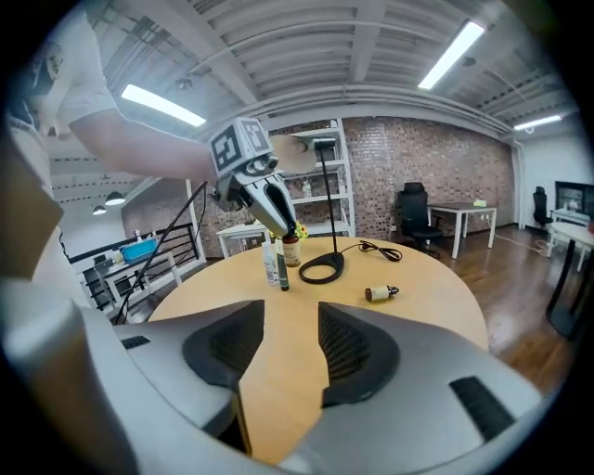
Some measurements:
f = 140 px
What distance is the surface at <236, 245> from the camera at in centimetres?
around 284 centimeters
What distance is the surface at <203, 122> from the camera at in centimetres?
around 153 centimeters
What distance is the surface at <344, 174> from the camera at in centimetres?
around 214 centimeters
